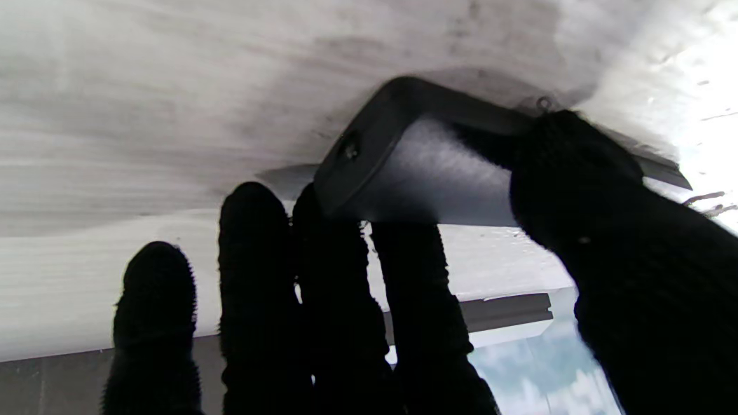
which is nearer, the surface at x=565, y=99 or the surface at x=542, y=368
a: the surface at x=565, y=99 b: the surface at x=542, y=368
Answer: a
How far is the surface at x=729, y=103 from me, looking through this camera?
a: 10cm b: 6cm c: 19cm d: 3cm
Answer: a
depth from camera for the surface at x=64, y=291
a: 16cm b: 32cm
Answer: a
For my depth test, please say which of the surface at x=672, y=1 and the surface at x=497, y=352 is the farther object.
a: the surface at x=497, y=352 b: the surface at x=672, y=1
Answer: a
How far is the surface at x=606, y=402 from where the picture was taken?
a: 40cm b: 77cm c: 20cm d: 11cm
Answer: b
